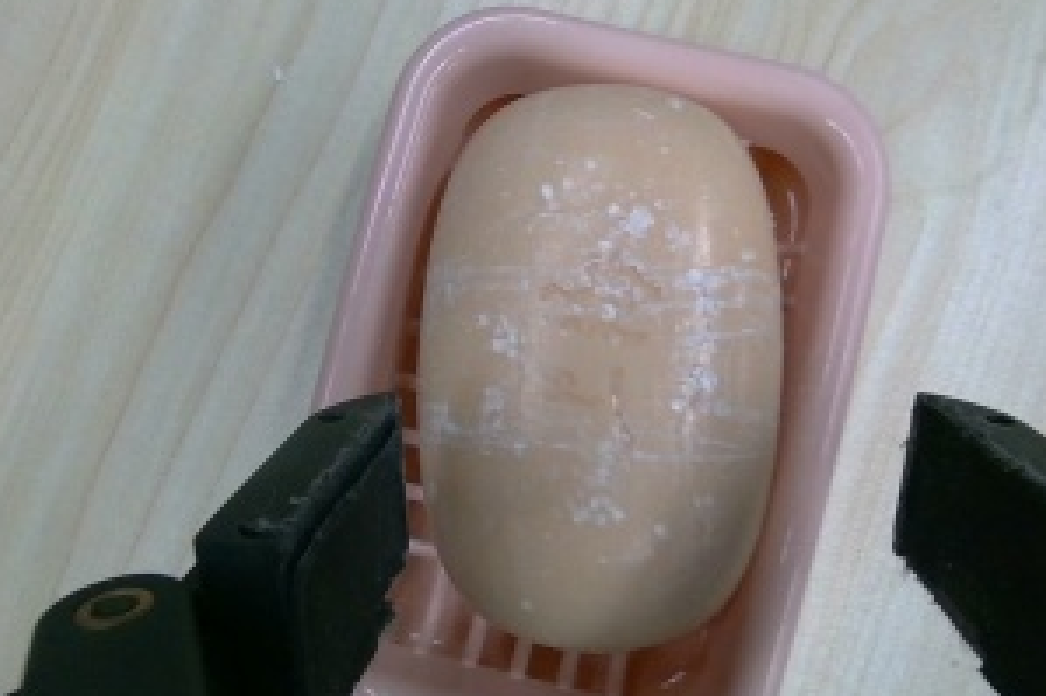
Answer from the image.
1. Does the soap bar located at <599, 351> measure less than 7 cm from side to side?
Yes
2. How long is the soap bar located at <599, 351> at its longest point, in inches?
3.5 in.
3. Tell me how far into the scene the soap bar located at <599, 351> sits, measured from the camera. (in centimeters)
It's about 11.0 cm away.
